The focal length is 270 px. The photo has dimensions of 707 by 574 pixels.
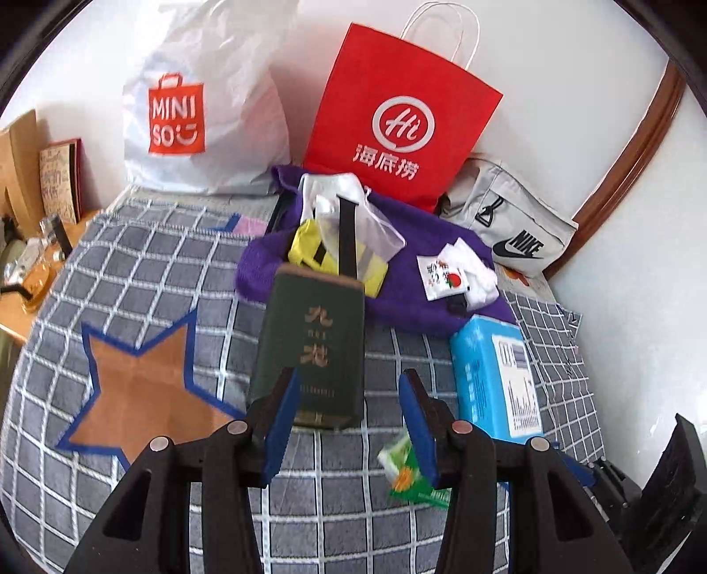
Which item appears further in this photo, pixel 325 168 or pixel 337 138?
pixel 325 168

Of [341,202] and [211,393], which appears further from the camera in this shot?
[341,202]

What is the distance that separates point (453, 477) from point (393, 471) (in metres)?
0.156

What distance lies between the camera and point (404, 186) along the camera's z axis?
38.3cm

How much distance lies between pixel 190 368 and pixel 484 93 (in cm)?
47.1

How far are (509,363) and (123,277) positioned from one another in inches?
16.76

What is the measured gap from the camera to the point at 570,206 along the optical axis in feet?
1.705

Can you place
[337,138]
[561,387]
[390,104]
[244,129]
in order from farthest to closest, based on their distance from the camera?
[561,387], [337,138], [390,104], [244,129]

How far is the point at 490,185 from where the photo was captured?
1.281ft

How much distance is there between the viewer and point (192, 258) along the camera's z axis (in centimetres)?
25.9

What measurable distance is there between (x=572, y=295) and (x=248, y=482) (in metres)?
0.848

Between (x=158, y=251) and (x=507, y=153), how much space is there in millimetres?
633

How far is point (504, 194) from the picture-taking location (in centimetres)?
38.6

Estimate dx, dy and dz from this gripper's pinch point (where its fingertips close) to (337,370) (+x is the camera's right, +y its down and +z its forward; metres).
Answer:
(-0.008, 0.009, 0.053)

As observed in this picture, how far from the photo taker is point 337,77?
0.249 metres

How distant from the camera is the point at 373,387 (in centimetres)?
25.3

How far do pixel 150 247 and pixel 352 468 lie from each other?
1.022 ft

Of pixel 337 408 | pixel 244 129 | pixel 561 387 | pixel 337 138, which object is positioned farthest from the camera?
pixel 561 387

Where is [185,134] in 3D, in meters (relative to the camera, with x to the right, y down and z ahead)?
(-0.181, -0.192, 0.215)

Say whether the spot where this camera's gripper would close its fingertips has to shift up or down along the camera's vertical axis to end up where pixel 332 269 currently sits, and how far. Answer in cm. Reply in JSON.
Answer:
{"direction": "up", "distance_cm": 7.4}

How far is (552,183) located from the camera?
0.475 metres

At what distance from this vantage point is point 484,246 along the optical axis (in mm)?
414

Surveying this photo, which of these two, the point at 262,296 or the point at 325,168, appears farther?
the point at 325,168

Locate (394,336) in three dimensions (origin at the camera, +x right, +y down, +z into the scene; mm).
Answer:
(50, 32, 297)

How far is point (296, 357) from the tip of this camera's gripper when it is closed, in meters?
0.059

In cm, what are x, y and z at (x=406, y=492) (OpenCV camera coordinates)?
(4.7, 15.2, 18.2)

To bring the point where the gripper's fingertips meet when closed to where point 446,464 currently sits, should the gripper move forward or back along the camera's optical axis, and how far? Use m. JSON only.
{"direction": "back", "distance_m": 0.064}
